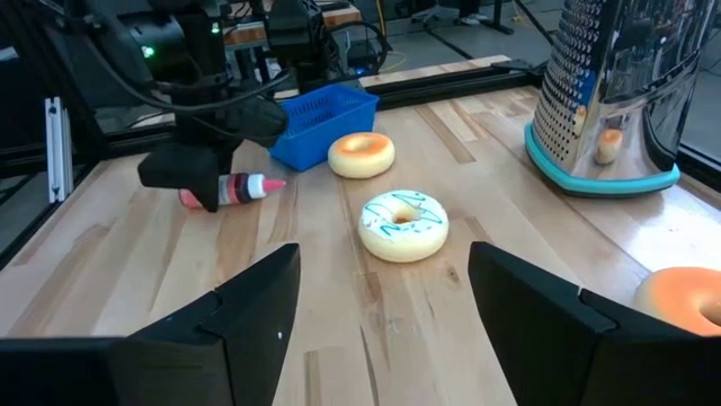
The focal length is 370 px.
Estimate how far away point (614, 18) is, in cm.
28.5
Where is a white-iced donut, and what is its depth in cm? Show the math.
Pixel: (402, 226)
Edges: (358, 226), (448, 226)
Size in the image = 448 - 358 = 90 px
True size ≈ 7.9 cm
Distance = focal length * true size / size in the image = 370 * 7.9 / 90 = 32.5 cm
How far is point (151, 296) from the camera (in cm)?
32.8
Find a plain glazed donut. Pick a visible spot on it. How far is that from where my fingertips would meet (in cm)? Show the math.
Where the fingertips would meet: at (393, 263), depth ≈ 10.9 cm
Plain glazed donut: at (361, 155), depth ≈ 43.3 cm
Ahead = object depth - fingertip depth = 43.3 - 10.9 = 32.4 cm
Right of the fingertips ≈ -0.7 cm
Down from the fingertips ≈ -7.2 cm
Distance = sqrt(ahead^2 + right^2 + down^2) = sqrt(32.4^2 + (-0.7)^2 + (-7.2)^2) = 33.2 cm
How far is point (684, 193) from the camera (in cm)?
35.2
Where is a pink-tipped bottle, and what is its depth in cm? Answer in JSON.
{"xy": [240, 188], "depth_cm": 42.1}
